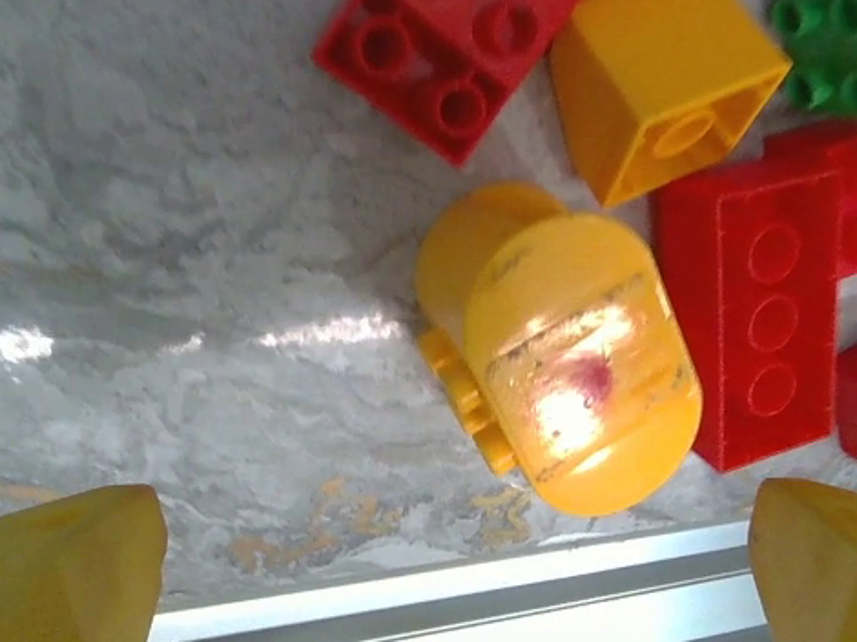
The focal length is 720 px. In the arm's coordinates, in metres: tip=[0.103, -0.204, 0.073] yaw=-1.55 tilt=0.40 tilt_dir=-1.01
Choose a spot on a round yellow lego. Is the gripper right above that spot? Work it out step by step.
Round yellow lego: pixel (571, 363)
Where the gripper would land: (352, 355)
Gap right in the image: about 0.031 m
Gap up in the image: about 0.007 m
Image right, in the arm's axes = (cos(yaw), sin(yaw)) = (cos(-1.55), sin(-1.55)) = (0.021, -1.000)
Image up, in the arm's axes = (-sin(yaw), cos(yaw)) = (1.000, 0.021)
Move = gap right * image right + gap up * image up = 0.031 * (0.021, -1.000) + 0.007 * (1.000, 0.021) = (0.008, -0.031) m
Goal = tip + move = (0.103, -0.204) + (0.008, -0.031) = (0.111, -0.235) m
Distance to move = sqrt(0.008^2 + (-0.031)^2) = 0.032 m
Lined up (within 0.02 m)? 0.032 >= 0.02, so no
